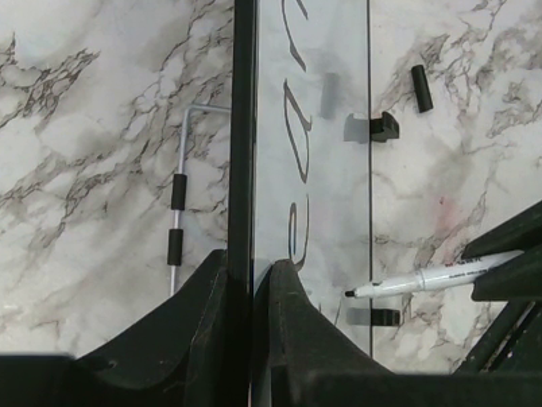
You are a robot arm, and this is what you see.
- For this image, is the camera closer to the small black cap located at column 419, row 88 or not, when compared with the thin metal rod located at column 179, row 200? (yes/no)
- No.
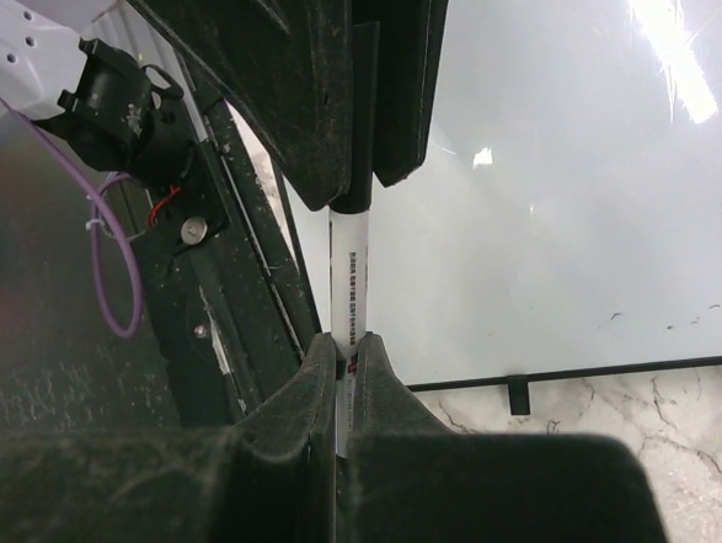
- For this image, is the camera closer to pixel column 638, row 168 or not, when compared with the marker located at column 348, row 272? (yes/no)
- No.
